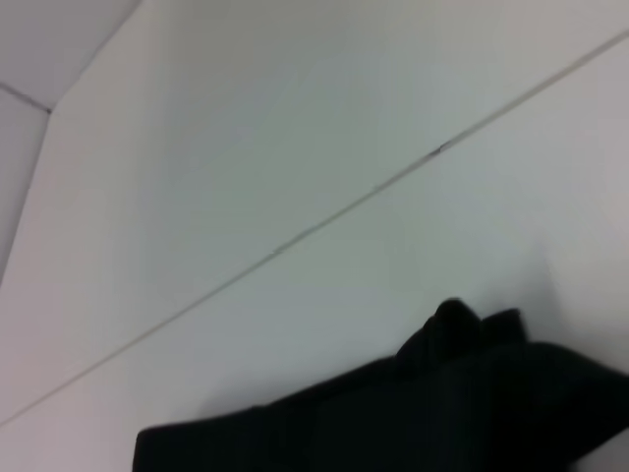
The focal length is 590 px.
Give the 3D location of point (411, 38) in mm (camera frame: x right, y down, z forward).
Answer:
(58, -126, 382)

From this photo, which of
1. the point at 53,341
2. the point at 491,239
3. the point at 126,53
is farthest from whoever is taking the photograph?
the point at 126,53

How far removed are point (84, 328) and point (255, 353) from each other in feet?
0.95

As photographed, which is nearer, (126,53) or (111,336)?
(111,336)

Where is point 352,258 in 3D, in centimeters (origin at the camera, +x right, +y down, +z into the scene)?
(1.8, 1.2, 34.1)

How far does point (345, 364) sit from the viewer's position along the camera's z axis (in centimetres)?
31.1

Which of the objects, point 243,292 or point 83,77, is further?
point 83,77

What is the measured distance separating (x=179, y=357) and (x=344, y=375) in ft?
0.60

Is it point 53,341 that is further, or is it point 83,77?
point 83,77

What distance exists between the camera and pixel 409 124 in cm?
35.1

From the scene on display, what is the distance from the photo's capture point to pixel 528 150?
280 mm

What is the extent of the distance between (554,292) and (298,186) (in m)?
0.21

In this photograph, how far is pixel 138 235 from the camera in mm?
584

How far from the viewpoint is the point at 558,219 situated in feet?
0.83

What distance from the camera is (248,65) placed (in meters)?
0.55

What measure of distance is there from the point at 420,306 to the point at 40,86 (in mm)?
946

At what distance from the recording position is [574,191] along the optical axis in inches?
10.02

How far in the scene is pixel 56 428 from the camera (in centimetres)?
54.5

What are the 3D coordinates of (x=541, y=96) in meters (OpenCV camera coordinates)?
(0.105, -0.067, 0.287)

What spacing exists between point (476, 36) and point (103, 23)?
0.76 meters

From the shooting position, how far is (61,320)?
25.33 inches

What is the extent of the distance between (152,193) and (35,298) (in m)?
0.26

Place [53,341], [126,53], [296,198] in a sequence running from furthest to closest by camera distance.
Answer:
1. [126,53]
2. [53,341]
3. [296,198]
